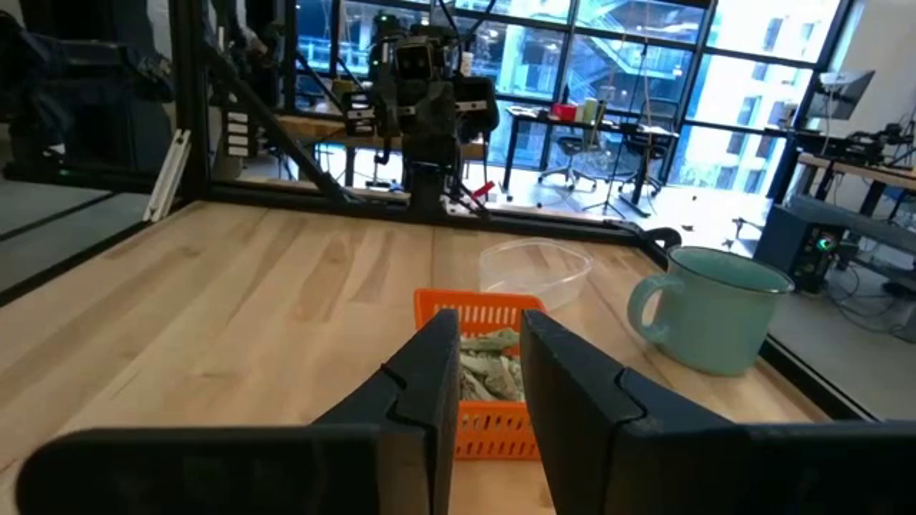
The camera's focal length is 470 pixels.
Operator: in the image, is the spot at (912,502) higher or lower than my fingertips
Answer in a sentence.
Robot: In the image, the spot at (912,502) appears lower than the fingertips.
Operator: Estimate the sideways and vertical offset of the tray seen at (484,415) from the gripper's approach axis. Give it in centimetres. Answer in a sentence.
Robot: Aligning the claw with the tray seen at (484,415) in gripper coordinates takes 0.7 centimetres right and 13.7 centimetres down.
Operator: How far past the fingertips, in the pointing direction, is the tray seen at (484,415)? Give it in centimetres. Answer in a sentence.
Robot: The gripper's remaining advance to be level with the tray seen at (484,415) is 13.7 centimetres.
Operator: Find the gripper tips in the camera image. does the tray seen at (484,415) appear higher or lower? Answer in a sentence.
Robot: The tray seen at (484,415) is lower in the camera image.
